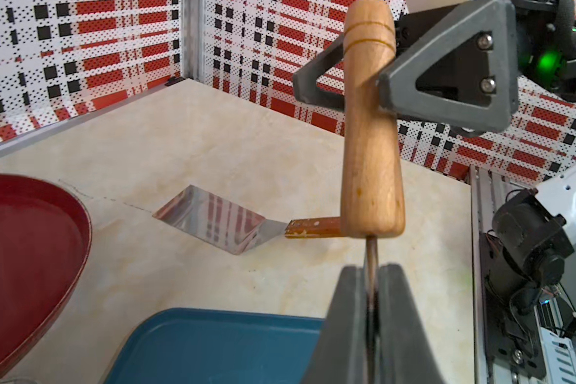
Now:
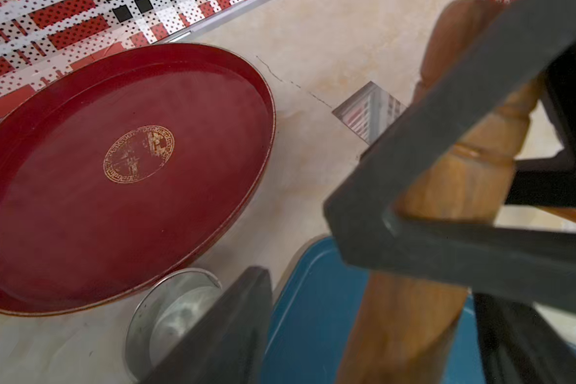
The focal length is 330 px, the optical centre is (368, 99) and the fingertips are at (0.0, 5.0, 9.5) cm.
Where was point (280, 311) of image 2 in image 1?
out of view
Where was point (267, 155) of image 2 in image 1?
[82, 266]
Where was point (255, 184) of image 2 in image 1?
[66, 296]
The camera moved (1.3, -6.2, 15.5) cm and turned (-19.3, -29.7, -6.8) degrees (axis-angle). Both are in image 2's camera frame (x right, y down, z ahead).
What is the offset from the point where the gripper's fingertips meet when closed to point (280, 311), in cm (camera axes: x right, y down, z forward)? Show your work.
In image 1: out of view, so can't triangulate
Depth ≈ 26.9 cm
Right of the camera ≈ -7.2 cm
Down from the camera ≈ 16.2 cm
Offset = (right, down, depth) − fingertips = (-7.2, 16.2, 26.9) − (0.0, 5.0, 9.5) = (-7.2, 11.2, 17.4) cm
Between the fingers? no
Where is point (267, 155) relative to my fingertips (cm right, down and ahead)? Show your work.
In image 1: (82, 266)
Lens distortion: small, but non-square pixels can throw off triangulation
Depth ≈ 33.7 cm
Right of the camera ≈ -10.3 cm
Down from the camera ≈ 5.4 cm
Offset = (right, down, depth) − fingertips = (-10.3, 5.4, 33.7) − (0.0, 5.0, 9.5) = (-10.3, 0.4, 24.2) cm
Between the fingers? no
